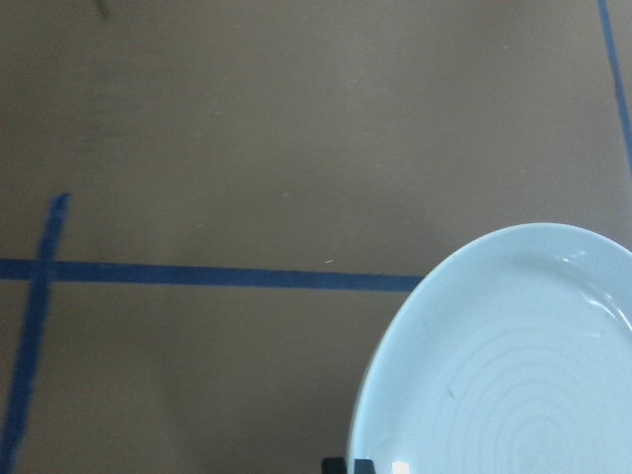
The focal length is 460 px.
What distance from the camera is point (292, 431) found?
24.0cm

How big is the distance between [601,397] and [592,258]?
0.064 metres

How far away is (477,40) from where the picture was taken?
0.345m

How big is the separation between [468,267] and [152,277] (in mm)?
157

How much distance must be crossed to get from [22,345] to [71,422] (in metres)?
0.043

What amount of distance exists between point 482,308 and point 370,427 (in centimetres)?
6.8

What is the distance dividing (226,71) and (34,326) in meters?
0.176

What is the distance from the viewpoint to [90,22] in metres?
0.267

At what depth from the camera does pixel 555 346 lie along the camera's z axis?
203 millimetres

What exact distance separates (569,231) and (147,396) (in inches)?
8.22

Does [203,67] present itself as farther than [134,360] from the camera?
Yes

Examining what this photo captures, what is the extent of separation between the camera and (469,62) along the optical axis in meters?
0.338

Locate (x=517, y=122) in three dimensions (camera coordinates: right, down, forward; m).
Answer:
(0.148, -0.086, 0.337)

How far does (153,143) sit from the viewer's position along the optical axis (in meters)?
0.259

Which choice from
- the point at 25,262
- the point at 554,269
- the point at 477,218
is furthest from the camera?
the point at 477,218

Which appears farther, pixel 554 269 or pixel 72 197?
pixel 72 197

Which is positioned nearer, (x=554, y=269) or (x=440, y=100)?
(x=554, y=269)

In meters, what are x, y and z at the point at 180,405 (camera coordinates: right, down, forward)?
(-0.068, 0.082, 0.228)

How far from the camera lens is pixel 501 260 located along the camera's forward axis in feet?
0.638

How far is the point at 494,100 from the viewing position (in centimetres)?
33.5

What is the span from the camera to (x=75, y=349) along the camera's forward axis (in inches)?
8.80

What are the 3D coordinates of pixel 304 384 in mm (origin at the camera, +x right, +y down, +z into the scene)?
(-6, 78, 247)

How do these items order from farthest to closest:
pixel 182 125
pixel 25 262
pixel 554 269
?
pixel 182 125 → pixel 25 262 → pixel 554 269
